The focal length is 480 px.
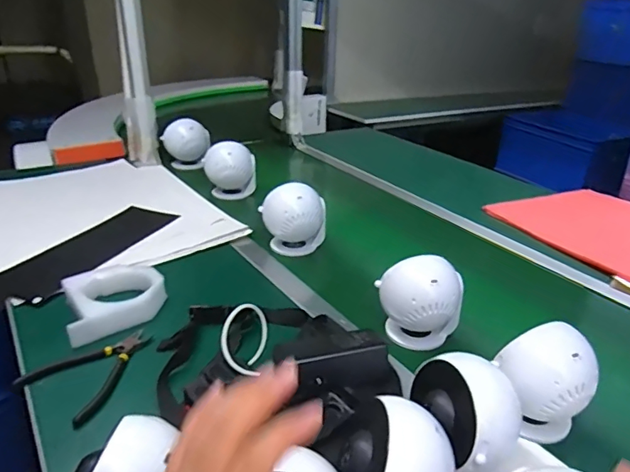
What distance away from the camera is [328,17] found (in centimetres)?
208.4

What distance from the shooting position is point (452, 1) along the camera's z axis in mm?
2475

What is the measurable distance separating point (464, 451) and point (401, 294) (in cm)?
23.9

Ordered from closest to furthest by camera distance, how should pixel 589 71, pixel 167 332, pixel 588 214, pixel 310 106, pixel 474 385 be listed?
pixel 474 385, pixel 167 332, pixel 588 214, pixel 310 106, pixel 589 71

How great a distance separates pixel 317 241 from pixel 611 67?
215.9cm

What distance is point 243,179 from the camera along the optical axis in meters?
1.136

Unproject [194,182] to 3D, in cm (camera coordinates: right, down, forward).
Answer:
(-32.5, -14.7, 135.0)

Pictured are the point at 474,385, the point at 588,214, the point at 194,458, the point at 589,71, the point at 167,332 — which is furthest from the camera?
the point at 589,71

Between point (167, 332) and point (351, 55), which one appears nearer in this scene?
point (167, 332)

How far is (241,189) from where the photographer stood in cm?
115.6

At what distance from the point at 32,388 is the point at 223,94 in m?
2.003

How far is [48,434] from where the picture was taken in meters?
0.595

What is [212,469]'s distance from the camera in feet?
0.779

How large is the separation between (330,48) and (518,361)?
191.8 centimetres

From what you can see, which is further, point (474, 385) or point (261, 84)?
point (261, 84)

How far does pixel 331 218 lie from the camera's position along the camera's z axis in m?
2.410

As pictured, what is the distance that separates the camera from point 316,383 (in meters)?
0.537

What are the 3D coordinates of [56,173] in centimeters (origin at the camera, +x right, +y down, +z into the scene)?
(-64.4, -15.6, 127.5)

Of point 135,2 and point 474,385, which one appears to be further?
point 135,2

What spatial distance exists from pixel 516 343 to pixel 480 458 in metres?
0.145

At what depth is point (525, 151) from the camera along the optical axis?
90.75 inches

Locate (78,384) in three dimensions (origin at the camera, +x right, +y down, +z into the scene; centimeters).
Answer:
(-28.9, 18.3, 62.1)

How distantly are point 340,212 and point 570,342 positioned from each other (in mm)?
1944
